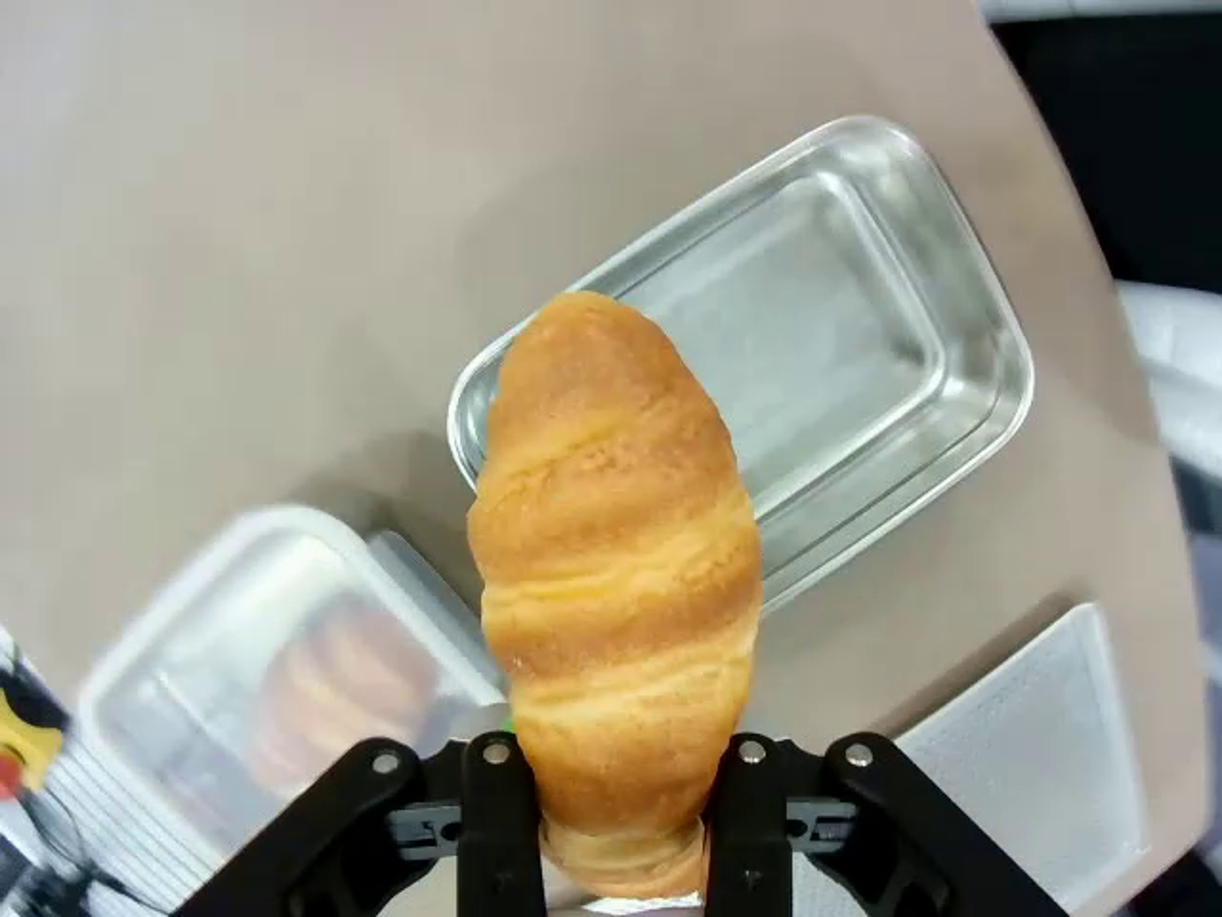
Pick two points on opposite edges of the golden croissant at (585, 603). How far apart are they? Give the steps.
Actual size ≈ 4.4 cm
Endpoints: (481, 620), (760, 575)
Apparent size = √((760 - 481)² + (620 - 575)²) = 283 px
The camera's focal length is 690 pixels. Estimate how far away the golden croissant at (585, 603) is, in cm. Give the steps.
Distance from the camera = focal length · actual size / apparent size = 690 · 4.4 / 283 = 10.7 cm
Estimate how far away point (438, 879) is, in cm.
33.9
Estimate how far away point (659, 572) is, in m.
0.10
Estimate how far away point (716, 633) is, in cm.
10.0
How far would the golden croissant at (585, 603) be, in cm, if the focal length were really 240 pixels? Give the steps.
Distance from the camera = focal length · actual size / apparent size = 240 · 4.4 / 283 = 3.7 cm
